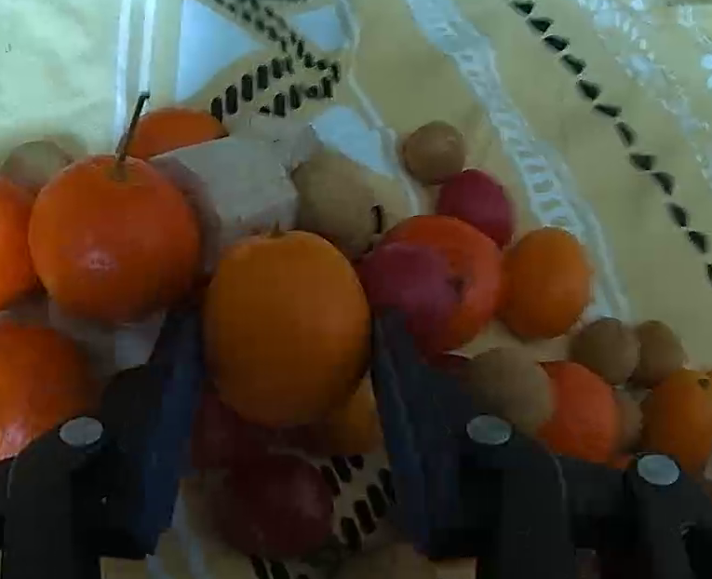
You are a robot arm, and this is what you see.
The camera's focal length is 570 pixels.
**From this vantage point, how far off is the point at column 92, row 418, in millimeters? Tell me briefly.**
The point at column 92, row 418 is at a depth of 84 mm.

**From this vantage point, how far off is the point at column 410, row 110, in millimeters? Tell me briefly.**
The point at column 410, row 110 is at a depth of 228 mm.

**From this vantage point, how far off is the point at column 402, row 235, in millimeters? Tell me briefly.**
The point at column 402, row 235 is at a depth of 169 mm.

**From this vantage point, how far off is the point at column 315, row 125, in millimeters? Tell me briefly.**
The point at column 315, row 125 is at a depth of 196 mm.

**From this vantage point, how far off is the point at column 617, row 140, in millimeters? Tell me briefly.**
The point at column 617, row 140 is at a depth of 271 mm.

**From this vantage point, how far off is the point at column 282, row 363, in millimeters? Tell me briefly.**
The point at column 282, row 363 is at a depth of 108 mm.

